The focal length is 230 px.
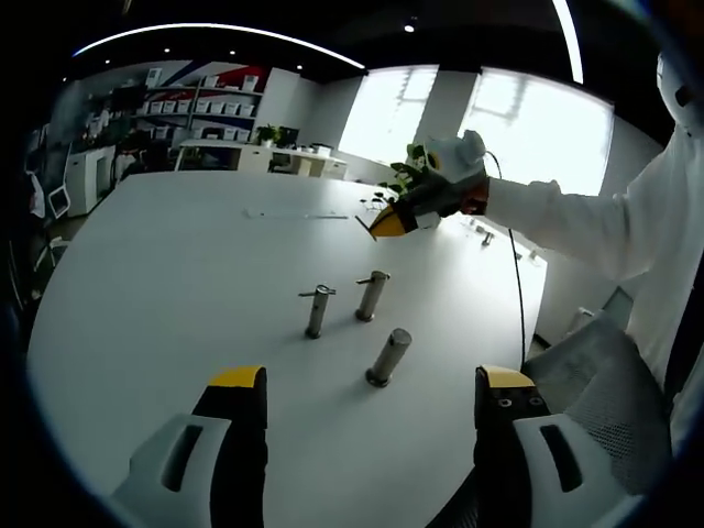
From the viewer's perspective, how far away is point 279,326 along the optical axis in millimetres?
239

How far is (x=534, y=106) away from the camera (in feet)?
5.04

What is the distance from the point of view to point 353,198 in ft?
3.02

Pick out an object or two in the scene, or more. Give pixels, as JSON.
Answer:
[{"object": "white sleeve", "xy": [572, 221]}]

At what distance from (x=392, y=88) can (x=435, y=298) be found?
3.85 m

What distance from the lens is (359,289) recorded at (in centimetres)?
35.4

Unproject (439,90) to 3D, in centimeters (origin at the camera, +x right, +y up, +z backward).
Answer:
(94.1, 232.1, -227.9)

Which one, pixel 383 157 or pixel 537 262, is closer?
pixel 537 262

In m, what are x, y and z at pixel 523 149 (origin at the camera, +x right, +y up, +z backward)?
(1.617, 1.242, -1.784)

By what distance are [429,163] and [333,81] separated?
17.295ft

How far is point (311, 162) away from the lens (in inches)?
126.94

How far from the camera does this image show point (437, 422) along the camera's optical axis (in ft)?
0.60

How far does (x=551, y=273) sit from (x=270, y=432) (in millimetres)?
2463

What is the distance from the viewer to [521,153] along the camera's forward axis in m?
1.80

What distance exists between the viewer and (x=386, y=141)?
314.3 centimetres

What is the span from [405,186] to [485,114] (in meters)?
2.17

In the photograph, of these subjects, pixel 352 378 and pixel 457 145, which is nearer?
pixel 352 378
